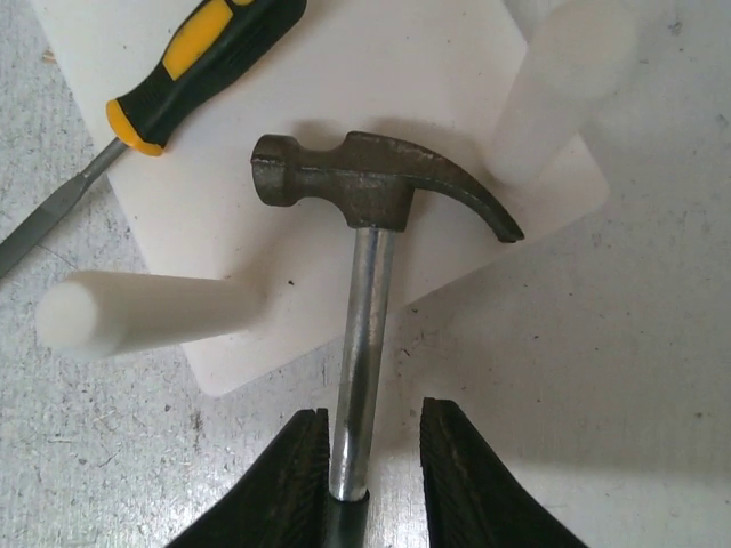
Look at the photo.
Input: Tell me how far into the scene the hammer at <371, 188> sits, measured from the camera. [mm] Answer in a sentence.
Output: The depth of the hammer at <371, 188> is 104 millimeters.
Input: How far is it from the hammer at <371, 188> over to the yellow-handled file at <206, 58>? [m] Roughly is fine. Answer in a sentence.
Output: The straight-line distance between the hammer at <371, 188> and the yellow-handled file at <206, 58> is 0.05 meters.
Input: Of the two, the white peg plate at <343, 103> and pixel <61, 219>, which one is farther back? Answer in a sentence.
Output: When the white peg plate at <343, 103> and pixel <61, 219> are compared by camera distance, the farther is pixel <61, 219>.
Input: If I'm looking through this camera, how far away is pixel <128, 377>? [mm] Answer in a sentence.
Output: Measured from the camera, pixel <128, 377> is 137 millimeters away.
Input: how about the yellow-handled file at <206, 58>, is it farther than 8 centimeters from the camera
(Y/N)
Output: Y
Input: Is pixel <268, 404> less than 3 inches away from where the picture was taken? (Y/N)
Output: N
